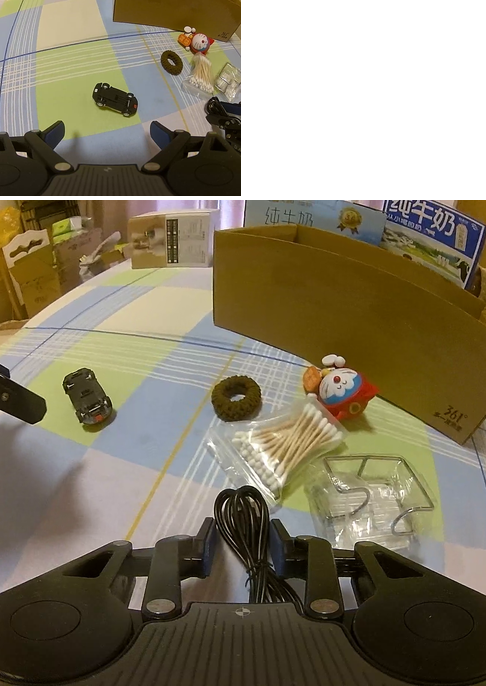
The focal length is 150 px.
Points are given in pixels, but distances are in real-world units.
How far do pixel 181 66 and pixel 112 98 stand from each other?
14.9cm

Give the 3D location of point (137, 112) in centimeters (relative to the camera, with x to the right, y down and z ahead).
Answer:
(2.5, 2.2, 22.7)

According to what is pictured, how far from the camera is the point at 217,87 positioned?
0.263 meters

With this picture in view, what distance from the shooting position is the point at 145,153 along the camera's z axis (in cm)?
20.3

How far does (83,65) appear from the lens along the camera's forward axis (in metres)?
0.250

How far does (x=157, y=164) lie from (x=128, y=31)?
0.287 m

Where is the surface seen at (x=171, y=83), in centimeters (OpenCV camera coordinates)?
(9.0, -2.3, 25.8)

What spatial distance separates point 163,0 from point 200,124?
242 millimetres

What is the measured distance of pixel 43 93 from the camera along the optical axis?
8.58 inches

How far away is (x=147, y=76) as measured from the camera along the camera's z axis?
10.16 inches

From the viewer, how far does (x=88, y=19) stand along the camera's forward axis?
0.300 metres

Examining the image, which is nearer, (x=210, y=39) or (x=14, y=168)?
(x=14, y=168)

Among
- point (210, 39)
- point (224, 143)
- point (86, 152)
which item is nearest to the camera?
point (224, 143)

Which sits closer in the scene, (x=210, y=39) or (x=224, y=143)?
(x=224, y=143)

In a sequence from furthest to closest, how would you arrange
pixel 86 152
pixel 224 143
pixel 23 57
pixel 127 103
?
pixel 23 57
pixel 127 103
pixel 86 152
pixel 224 143

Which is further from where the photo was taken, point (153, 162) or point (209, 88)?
point (209, 88)

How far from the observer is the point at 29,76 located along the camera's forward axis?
0.226 metres

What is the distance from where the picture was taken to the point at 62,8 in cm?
30.8

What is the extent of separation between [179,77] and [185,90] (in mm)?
28

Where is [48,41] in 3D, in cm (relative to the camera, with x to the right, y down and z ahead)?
(-14.1, -11.0, 26.2)

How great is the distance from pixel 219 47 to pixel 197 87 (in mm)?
185

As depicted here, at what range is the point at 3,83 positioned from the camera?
21.2 cm

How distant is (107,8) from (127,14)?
7.4cm
